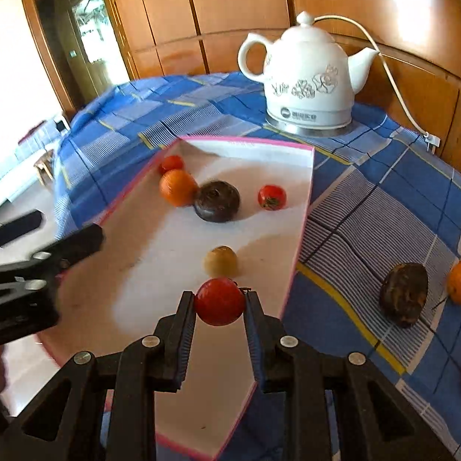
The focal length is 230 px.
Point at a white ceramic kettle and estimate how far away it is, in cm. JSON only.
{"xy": [311, 82], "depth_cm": 23.8}
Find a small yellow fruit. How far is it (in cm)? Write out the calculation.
Pixel: (220, 261)
Opposite edges: (203, 261), (237, 261)
Size in the image = 237 - 203 = 34 px
Physical size ≈ 2.6 cm
Depth = focal length · physical size / size in the image = 230 · 2.6 / 34 = 17.6 cm
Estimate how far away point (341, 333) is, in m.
0.138
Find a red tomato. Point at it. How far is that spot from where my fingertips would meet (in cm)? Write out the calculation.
Where the fingertips would meet: at (220, 299), depth ≈ 12.9 cm
Red tomato: at (218, 298), depth ≈ 11.2 cm
Ahead = object depth - fingertip depth = 11.2 - 12.9 = -1.7 cm
Right of the fingertips ≈ -0.1 cm
Down from the fingertips ≈ -0.5 cm
Total distance = √(ahead² + right² + down²) = √((-1.7)² + (-0.1)² + (-0.5)²) = 1.8 cm
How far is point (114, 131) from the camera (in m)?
0.469
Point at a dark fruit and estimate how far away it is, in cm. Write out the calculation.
Pixel: (216, 199)
Opposite edges: (194, 201), (239, 201)
Size in the image = 239 - 194 = 45 px
Physical size ≈ 4.3 cm
Depth = focal length · physical size / size in the image = 230 · 4.3 / 45 = 22.0 cm
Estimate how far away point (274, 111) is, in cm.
31.9
